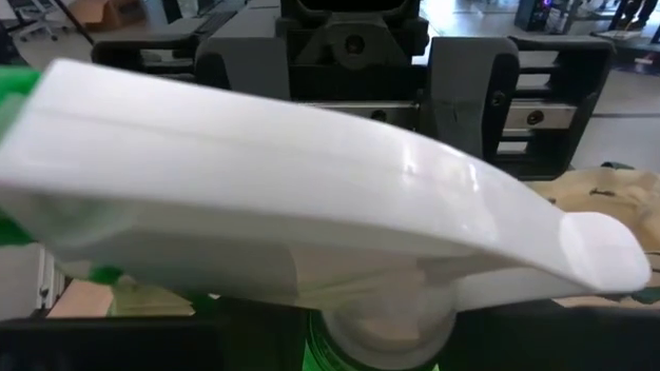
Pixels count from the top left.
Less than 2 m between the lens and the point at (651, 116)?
No.
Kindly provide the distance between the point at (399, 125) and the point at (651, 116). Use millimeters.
3546 mm.
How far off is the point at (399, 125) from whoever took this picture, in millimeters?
128 mm.
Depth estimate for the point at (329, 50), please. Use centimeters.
12.5 cm.
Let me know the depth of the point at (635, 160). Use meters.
2.162 m.
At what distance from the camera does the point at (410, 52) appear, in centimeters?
12.7 cm.
